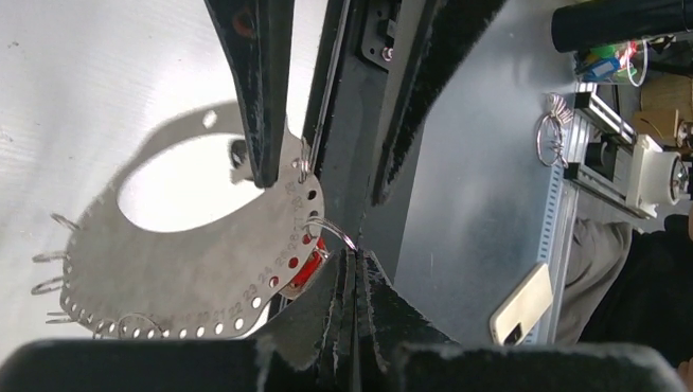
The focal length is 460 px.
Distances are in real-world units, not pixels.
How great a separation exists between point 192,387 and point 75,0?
340 mm

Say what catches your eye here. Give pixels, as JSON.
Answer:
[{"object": "red-headed key", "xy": [306, 265]}]

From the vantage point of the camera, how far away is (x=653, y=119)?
3.132 metres

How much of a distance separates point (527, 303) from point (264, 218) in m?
0.621

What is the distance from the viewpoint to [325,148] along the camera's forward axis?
1.438ft

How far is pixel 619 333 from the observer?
917 millimetres

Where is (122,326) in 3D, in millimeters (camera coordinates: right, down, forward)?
(-94, 55, 194)

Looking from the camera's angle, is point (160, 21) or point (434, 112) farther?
point (434, 112)

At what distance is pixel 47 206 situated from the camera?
294 millimetres

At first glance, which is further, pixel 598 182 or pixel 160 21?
pixel 598 182

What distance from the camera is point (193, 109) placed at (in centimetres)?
35.1

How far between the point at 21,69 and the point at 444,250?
0.449 meters

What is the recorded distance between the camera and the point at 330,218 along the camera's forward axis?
448 mm

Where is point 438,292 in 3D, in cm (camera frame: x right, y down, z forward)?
(11.3, 11.9, 56.1)

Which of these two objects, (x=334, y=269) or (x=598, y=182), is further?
(x=598, y=182)

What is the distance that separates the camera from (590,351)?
33 millimetres

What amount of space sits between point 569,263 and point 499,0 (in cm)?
88.8

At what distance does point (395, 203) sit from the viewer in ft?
1.645
